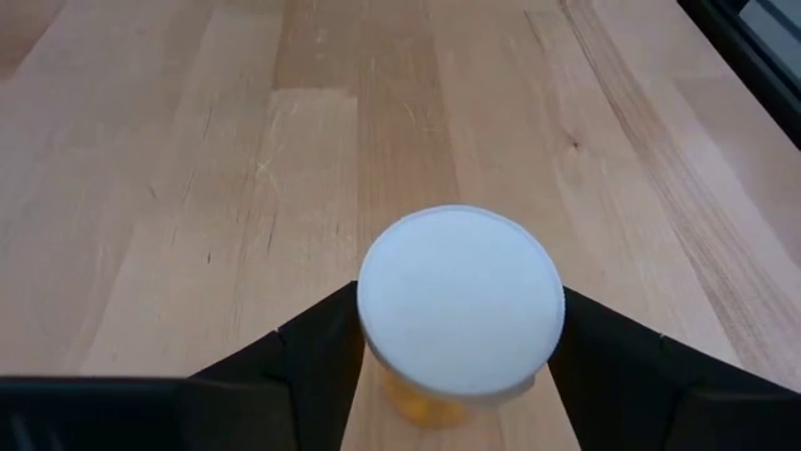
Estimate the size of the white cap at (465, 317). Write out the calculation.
True size: about 4.4 cm
Edges: (430, 209), (493, 404)
Apparent size = sqrt((493 - 430)^2 + (404 - 209)^2) = 205 px
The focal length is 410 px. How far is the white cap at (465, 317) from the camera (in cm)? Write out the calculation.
Depth = focal length * true size / apparent size = 410 * 4.4 / 205 = 8.8 cm
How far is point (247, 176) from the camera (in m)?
0.19
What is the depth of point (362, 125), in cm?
20.9
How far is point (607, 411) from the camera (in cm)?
7.2
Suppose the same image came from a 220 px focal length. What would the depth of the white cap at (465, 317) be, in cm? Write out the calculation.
Depth = focal length * true size / apparent size = 220 * 4.4 / 205 = 4.7 cm
